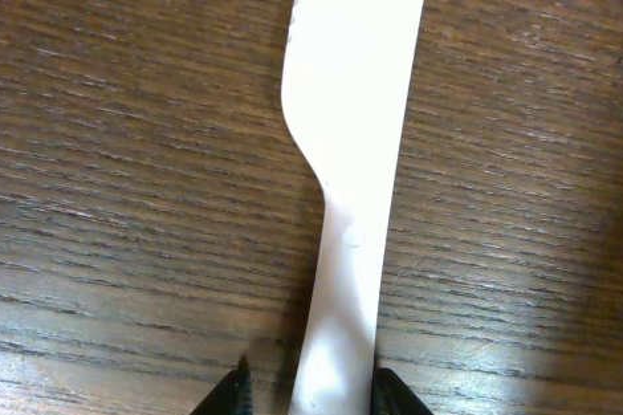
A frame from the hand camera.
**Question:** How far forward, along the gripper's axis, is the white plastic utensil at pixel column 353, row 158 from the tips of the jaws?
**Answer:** 0.011 m

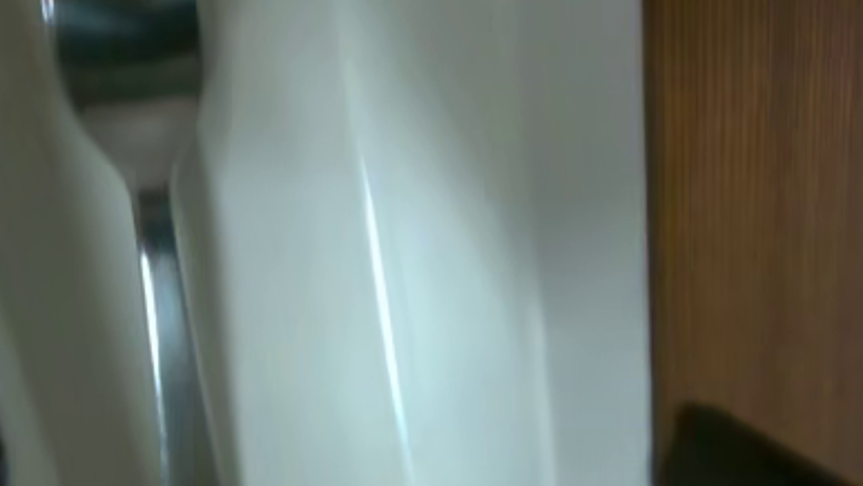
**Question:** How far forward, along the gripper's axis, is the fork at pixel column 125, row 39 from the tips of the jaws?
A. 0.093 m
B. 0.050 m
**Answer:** B

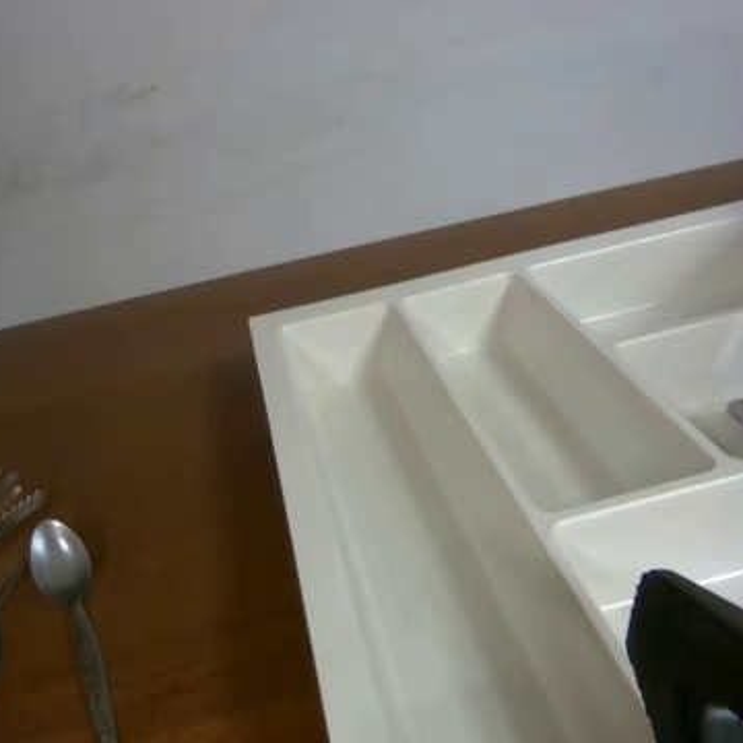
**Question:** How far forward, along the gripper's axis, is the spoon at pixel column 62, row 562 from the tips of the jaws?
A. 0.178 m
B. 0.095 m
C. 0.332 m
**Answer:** A

